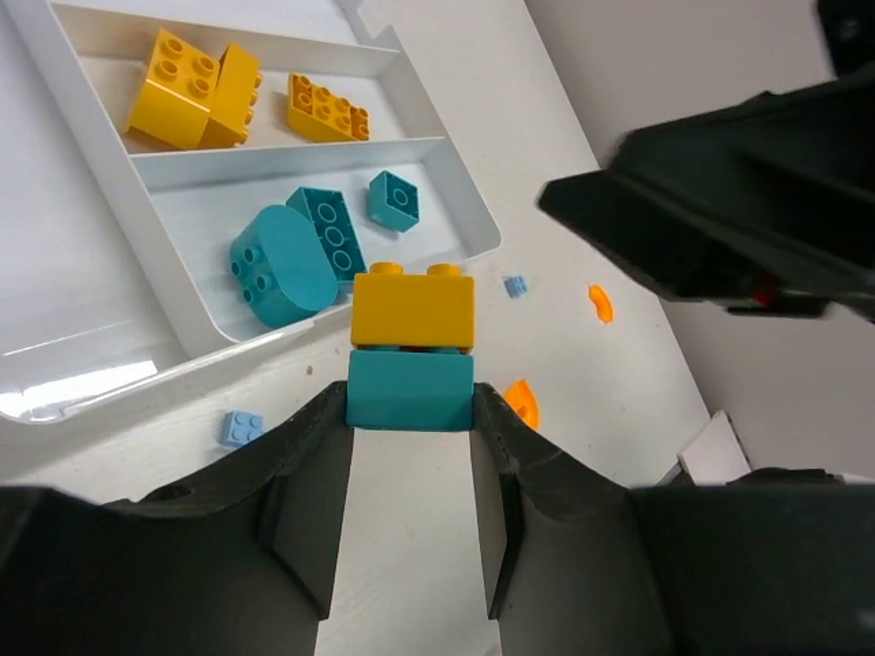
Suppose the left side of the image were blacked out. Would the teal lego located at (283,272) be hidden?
Yes

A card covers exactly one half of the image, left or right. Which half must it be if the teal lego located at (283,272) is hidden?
Left

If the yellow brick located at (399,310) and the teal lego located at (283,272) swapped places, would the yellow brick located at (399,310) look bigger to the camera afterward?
No

